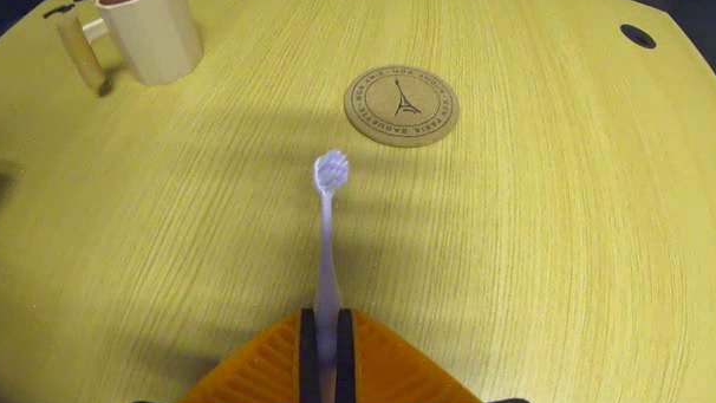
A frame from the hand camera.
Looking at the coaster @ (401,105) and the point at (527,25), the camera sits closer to the coaster @ (401,105).
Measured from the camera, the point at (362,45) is 34.1 cm away.
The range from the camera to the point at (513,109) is 30.4 cm.
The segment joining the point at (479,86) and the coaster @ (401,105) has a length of 8.1 cm.
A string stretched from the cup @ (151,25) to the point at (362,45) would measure 19.9 cm.
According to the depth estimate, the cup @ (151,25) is 25.0 cm from the camera.
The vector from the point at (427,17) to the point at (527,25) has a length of 12.5 cm.
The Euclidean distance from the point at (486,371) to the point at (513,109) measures 23.6 cm.
